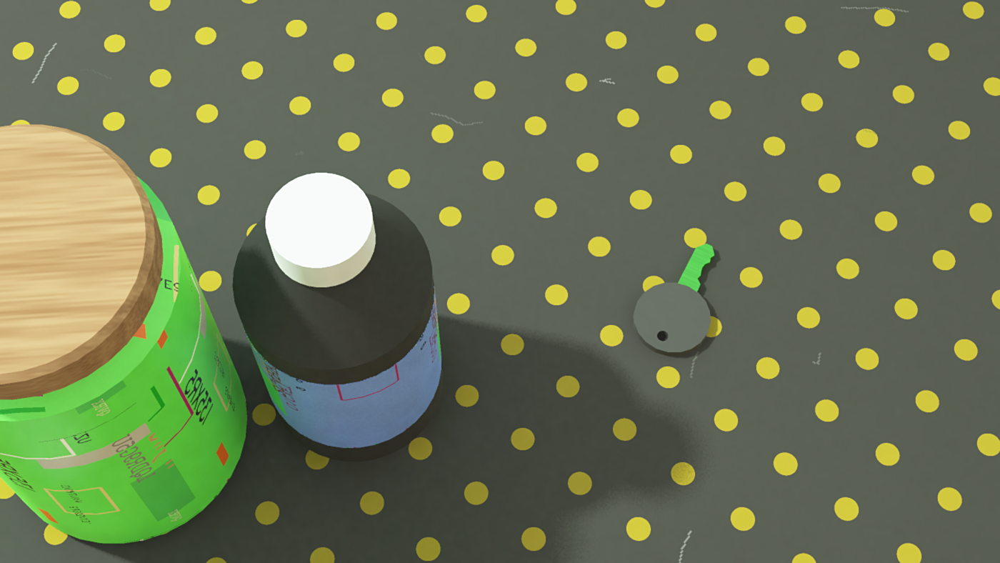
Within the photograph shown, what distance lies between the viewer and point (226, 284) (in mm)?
559

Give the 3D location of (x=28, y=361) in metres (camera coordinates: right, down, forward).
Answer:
(-0.120, 0.020, 0.389)

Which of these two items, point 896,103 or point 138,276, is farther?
point 896,103

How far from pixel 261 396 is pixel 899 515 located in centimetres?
22.5

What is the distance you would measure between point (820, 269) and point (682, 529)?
112 mm

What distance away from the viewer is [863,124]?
0.587 m

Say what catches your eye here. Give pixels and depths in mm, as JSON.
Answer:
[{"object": "bottle", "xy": [341, 318], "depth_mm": 444}]

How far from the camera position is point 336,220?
1.414 feet

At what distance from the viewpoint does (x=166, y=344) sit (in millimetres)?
420

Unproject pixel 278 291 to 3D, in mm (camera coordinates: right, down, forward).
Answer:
(-65, 3, 445)

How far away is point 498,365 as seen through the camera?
0.546 metres

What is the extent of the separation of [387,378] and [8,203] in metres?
0.126

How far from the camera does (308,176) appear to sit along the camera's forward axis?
43.7cm

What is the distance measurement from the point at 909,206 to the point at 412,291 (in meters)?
0.216

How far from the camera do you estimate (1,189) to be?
1.345 feet

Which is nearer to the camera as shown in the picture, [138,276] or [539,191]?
[138,276]

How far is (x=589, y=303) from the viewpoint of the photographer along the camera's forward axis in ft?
1.824

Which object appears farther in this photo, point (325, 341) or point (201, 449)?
point (201, 449)
